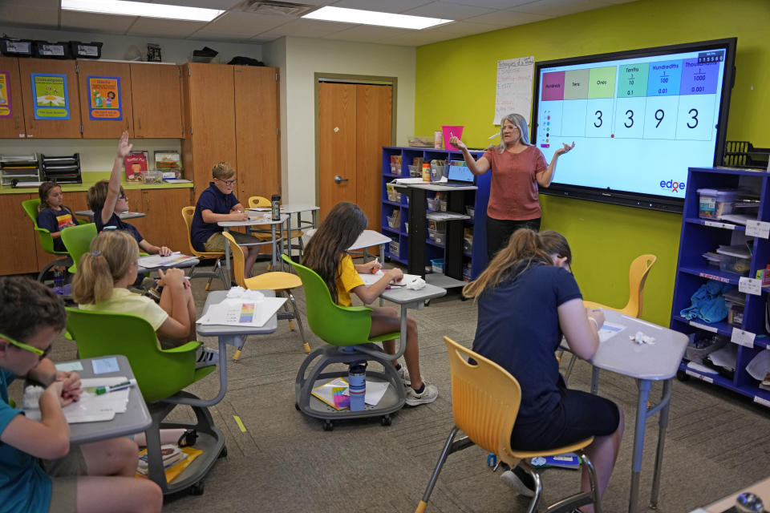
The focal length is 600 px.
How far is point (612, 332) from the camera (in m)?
2.523
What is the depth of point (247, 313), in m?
2.631
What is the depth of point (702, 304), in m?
3.830
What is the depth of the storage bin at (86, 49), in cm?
647.3
